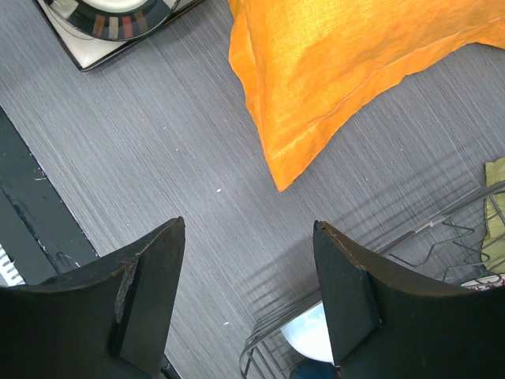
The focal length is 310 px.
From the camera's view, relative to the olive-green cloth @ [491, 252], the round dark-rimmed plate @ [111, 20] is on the left.
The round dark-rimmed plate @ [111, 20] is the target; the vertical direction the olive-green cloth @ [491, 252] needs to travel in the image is up.
